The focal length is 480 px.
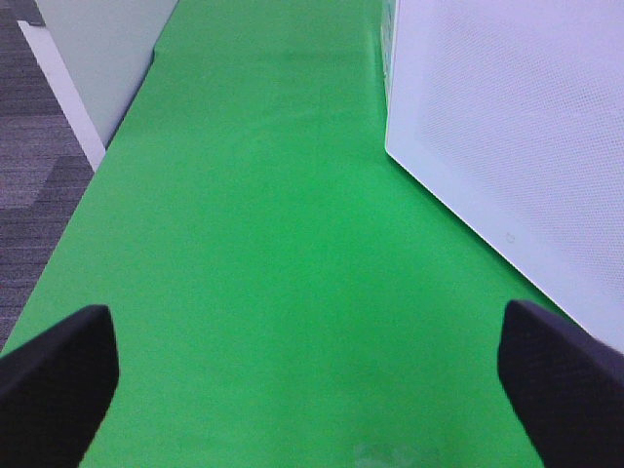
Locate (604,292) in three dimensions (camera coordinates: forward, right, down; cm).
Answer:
(35.7, 21.7, 5.8)

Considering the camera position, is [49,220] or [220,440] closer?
[220,440]

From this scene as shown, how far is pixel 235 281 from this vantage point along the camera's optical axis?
0.44 m

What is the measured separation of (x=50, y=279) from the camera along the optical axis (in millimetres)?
458

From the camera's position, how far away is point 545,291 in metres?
0.41

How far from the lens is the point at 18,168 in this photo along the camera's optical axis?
6.061 feet

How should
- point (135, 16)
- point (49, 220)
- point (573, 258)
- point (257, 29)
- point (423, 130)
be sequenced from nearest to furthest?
point (573, 258), point (423, 130), point (135, 16), point (257, 29), point (49, 220)

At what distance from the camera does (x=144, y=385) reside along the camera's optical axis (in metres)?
0.38

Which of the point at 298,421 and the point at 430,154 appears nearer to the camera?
the point at 298,421

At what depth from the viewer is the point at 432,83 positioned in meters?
0.43

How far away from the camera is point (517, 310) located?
0.11 m

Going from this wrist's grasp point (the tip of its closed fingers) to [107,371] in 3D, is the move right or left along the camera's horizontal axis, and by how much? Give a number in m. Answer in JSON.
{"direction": "left", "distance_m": 0.048}

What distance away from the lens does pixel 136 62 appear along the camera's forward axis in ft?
2.26

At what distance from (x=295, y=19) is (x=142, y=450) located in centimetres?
65.2

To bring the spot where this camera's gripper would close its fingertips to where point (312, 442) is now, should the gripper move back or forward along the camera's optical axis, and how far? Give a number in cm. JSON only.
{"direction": "forward", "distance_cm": 22.5}

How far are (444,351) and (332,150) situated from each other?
0.26m

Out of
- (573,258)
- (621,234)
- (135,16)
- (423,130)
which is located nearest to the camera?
(621,234)

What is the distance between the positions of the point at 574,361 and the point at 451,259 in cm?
36.2

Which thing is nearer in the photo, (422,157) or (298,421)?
(298,421)

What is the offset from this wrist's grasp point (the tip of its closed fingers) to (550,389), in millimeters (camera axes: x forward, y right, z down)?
(-20, 50, 5)

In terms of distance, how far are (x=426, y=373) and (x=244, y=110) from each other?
1.305 feet

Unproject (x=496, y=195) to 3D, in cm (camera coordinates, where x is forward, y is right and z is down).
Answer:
(41.3, 15.9, -1.5)

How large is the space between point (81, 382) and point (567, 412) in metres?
0.10

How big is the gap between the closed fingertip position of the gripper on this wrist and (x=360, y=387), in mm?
272

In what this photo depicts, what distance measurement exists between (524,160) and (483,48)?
9.0 cm

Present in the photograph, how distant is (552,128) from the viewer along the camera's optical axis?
335mm

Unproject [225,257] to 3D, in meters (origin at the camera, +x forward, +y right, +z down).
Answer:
(0.463, -0.081, 0.043)
